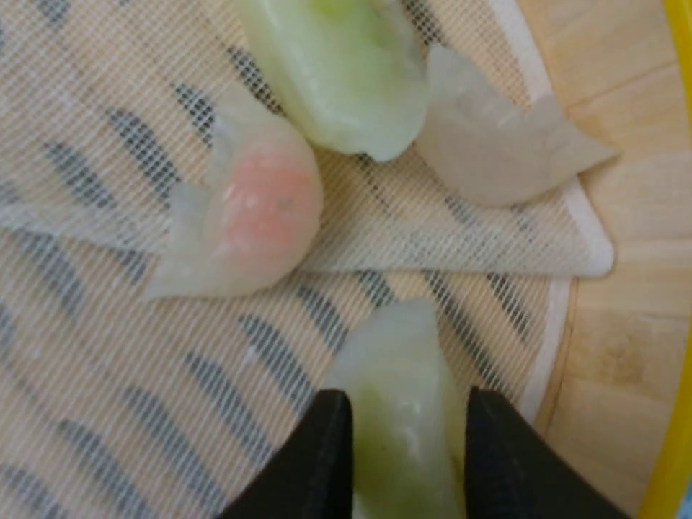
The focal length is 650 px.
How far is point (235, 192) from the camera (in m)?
0.13
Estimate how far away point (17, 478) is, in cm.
12.8
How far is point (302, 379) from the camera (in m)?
0.14
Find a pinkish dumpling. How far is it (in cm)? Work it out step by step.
Position in the image: (256, 208)
Endpoints: (199, 296), (293, 127)
Size in pixels = sqrt((293 - 199)^2 + (296 - 127)^2) = 193 px
Actual size: about 4.0 cm
Depth = focal length * actual size / size in pixels = 650 * 4.0 / 193 = 13.5 cm
